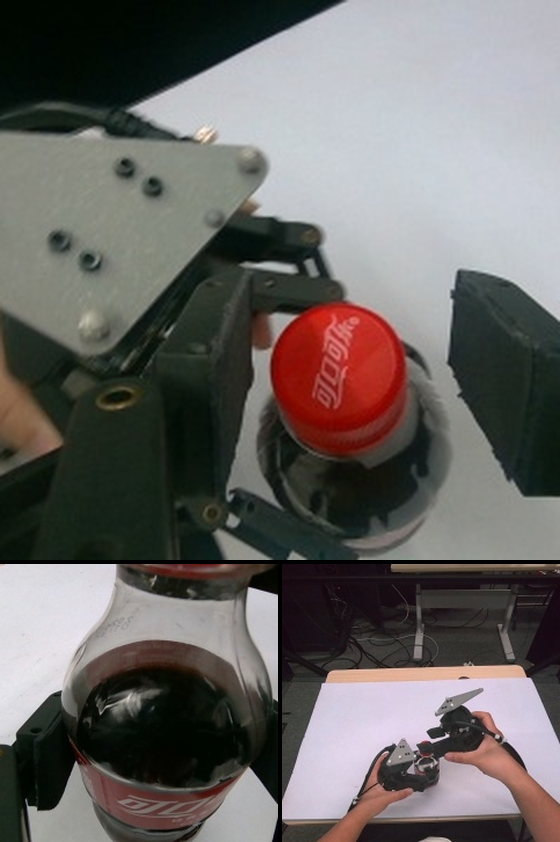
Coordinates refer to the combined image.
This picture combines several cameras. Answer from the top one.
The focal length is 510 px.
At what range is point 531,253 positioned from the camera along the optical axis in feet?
1.06

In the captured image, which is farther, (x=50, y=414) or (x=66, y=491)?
(x=50, y=414)

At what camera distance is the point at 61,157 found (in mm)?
111

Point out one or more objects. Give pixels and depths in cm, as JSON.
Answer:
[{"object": "red cap", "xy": [337, 377], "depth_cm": 11.3}]

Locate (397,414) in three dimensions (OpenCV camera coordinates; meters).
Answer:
(0.027, 0.031, 0.115)

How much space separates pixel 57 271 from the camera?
10.7 cm

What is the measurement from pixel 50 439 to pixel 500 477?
0.739ft

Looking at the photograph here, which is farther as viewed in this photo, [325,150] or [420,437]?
[325,150]

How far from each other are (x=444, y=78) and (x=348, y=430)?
38.5cm

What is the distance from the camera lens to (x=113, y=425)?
0.06 m

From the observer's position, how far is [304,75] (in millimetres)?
449

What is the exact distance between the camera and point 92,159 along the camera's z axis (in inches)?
4.39

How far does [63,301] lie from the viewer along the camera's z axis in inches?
4.20

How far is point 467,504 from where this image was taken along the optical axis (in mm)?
262

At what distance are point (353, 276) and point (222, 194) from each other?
0.773 ft

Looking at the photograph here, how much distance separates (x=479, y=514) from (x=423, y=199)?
207mm

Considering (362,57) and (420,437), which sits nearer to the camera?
(420,437)

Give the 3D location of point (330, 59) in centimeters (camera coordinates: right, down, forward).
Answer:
(4.6, -19.9, 45.4)
